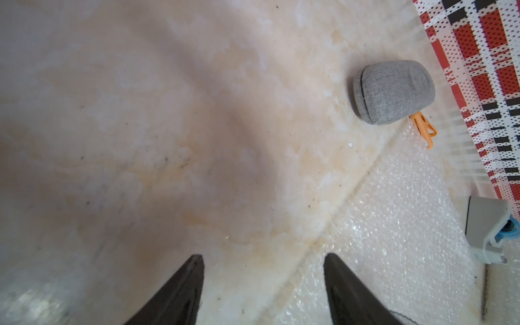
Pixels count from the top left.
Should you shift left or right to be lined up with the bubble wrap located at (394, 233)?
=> right
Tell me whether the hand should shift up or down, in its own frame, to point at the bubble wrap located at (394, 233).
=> down
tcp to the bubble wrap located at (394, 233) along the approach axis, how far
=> roughly 9.9 centimetres
